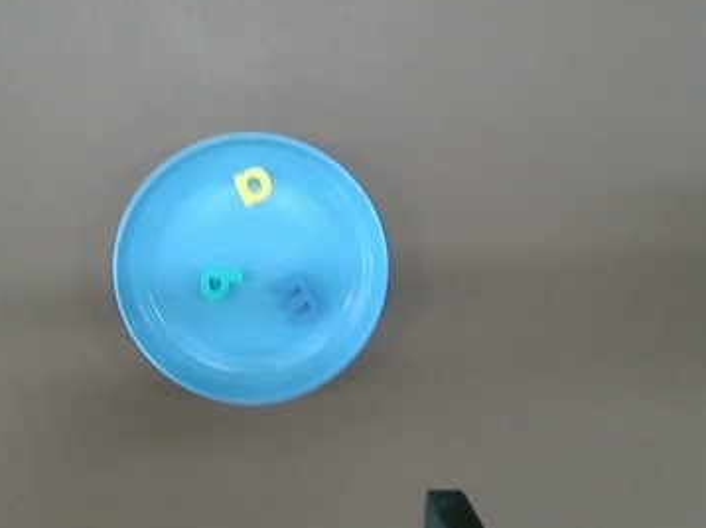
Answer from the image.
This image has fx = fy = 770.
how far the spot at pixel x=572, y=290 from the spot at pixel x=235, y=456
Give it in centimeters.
29.0 cm

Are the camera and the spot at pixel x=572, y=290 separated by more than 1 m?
No

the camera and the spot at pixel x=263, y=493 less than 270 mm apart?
No

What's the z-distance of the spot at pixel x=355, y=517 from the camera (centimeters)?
61.8 cm

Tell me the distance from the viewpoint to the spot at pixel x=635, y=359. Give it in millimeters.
636 mm

